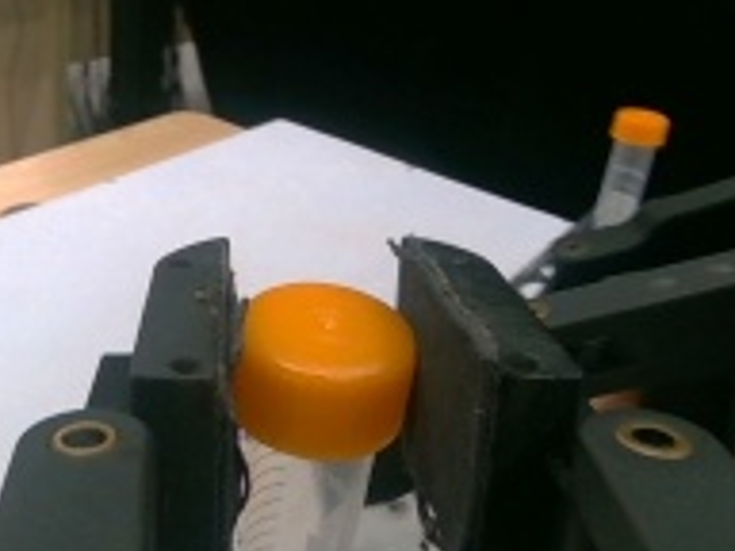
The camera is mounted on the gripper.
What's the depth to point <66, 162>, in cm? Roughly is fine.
60 cm
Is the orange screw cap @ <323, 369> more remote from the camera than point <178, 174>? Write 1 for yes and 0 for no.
0
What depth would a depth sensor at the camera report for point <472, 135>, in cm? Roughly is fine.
126 cm
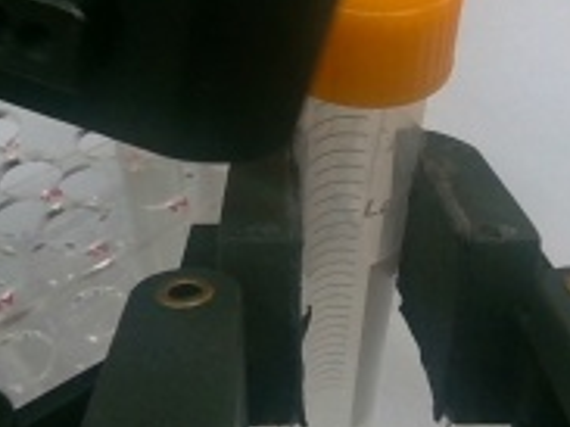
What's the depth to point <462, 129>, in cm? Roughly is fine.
31 cm
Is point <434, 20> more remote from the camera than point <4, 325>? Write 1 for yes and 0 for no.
0
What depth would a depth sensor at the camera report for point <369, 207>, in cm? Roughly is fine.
9 cm
